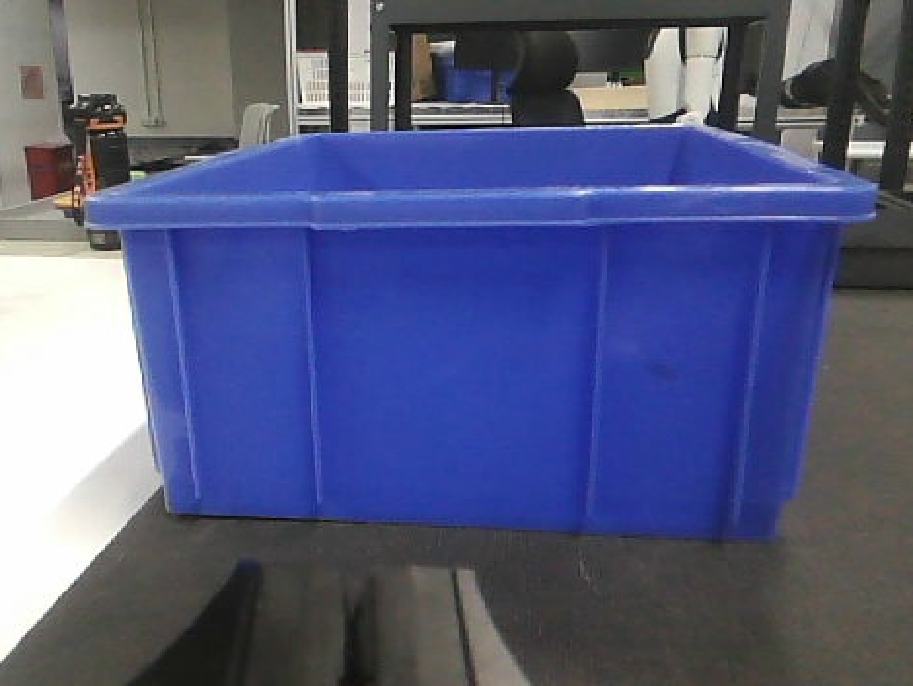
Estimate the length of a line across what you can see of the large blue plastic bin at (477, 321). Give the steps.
Real size ≈ 31.9 cm
Edges: (130, 306), (825, 338)
Size in the image = √((825 - 130)² + (338 - 306)²) = 696 px
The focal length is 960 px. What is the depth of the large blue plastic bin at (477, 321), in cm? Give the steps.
Distance = focal length × real size / size in the image = 960 × 31.9 / 696 = 44.0 cm
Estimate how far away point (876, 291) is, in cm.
109.0
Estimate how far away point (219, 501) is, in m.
0.510
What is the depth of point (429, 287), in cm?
43.9
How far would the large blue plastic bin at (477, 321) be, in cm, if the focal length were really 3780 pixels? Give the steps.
Distance = focal length × real size / size in the image = 3780 × 31.9 / 696 = 173.2 cm
